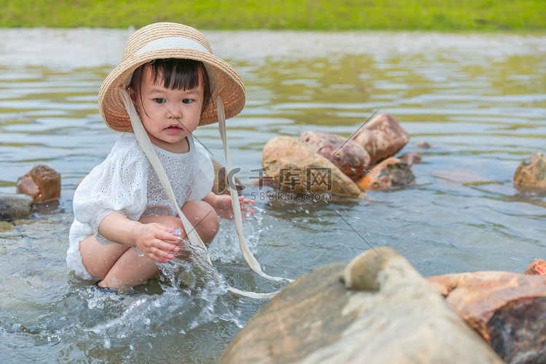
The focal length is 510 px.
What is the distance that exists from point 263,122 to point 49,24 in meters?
25.1

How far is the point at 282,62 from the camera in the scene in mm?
12078

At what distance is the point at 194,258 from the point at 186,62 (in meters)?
0.98

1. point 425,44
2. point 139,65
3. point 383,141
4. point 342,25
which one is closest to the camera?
point 139,65

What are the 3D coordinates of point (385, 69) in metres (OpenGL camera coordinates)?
(2.36, 2.36, -10.80)

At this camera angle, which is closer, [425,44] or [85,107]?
[85,107]

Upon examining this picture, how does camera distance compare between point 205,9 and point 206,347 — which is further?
point 205,9

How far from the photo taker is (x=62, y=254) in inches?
119

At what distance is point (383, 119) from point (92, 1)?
32.7 metres

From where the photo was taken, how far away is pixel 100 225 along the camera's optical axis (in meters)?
2.42

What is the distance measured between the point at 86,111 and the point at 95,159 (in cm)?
224

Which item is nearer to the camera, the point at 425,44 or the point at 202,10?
the point at 425,44

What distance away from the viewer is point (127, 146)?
2.59 m

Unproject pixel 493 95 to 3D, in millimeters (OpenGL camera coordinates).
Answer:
(3440, 1343, -7996)

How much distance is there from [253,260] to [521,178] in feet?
8.92

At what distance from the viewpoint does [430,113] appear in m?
6.92

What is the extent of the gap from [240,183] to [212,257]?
136 cm

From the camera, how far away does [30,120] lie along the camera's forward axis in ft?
20.6

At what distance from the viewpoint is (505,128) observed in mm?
6039

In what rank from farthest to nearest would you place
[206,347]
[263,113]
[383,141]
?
1. [263,113]
2. [383,141]
3. [206,347]

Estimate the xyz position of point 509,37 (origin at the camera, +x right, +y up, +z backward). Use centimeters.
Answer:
(953, 583, -2072)

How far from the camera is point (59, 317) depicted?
229cm

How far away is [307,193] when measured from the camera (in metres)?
4.11
